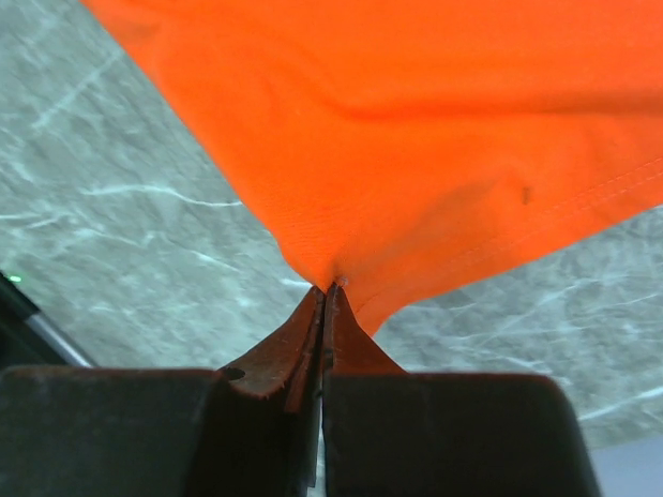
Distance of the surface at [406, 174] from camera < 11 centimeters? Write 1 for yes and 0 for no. 0
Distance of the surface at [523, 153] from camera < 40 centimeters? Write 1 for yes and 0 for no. 1
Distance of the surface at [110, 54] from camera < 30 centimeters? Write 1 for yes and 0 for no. 1
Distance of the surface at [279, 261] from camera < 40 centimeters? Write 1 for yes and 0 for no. 1
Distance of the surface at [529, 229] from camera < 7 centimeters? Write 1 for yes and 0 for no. 0
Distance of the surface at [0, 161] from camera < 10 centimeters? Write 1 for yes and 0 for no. 0
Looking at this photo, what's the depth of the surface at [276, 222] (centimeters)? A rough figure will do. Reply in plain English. The depth of the surface at [276, 222] is 19 centimeters.
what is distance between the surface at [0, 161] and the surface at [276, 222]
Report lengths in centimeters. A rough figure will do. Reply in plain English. The surface at [276, 222] lies at a distance from the surface at [0, 161] of about 13 centimeters.
